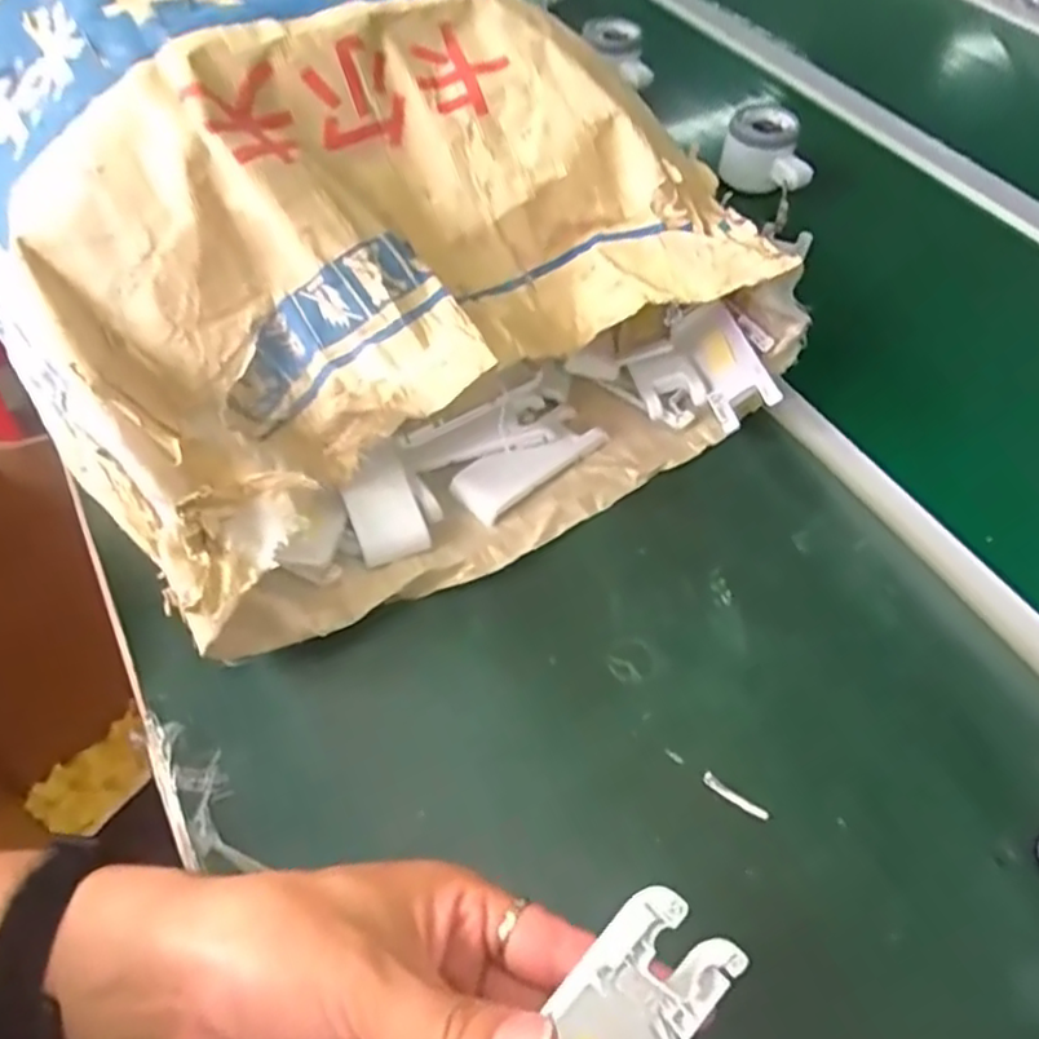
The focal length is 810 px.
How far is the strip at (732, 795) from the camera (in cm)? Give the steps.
Edges: (703, 775), (767, 820)
Physical span ≈ 3.7 cm
Span in the image = √((767 - 703)² + (820 - 775)²) = 78 px
Depth = focal length · physical span / span in the image = 810 · 3.7 / 78 = 38.4 cm
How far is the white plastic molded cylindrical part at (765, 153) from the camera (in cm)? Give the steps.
Edges: (718, 172), (814, 172)
Physical span ≈ 8.2 cm
Span in the image = 814 - 718 = 96 px
Depth = focal length · physical span / span in the image = 810 · 8.2 / 96 = 69.2 cm
